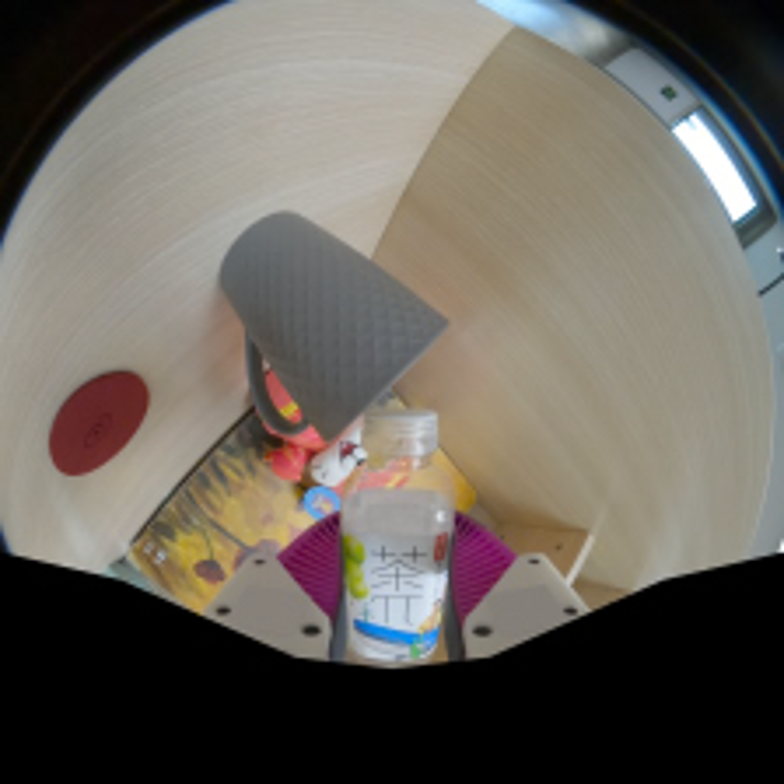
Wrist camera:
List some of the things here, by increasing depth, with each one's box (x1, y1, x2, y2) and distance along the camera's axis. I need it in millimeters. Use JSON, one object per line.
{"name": "gray textured mug", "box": [220, 214, 448, 441], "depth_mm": 119}
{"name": "red and white figurine", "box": [308, 420, 368, 486], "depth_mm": 330}
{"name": "yellow painted picture", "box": [126, 413, 476, 612], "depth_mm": 357}

